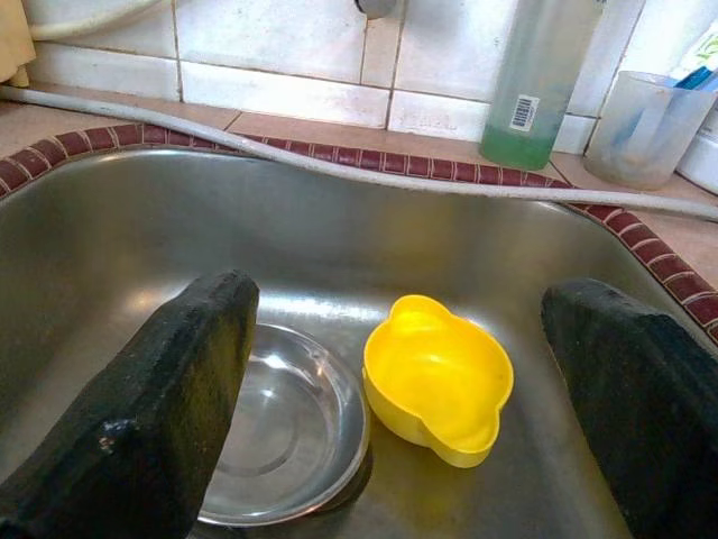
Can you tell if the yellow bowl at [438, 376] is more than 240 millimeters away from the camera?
Yes.
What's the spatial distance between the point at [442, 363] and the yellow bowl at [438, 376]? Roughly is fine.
Approx. 14 millimeters.
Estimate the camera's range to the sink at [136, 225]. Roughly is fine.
Approx. 344 millimeters.
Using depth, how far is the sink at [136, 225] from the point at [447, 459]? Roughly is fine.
Approx. 281 millimeters.
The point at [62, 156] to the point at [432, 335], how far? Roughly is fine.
Approx. 299 millimeters.
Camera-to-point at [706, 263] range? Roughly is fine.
Approx. 288 millimeters.
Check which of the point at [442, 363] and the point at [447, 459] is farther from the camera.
The point at [442, 363].
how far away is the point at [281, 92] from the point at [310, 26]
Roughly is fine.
Approx. 61 millimeters.
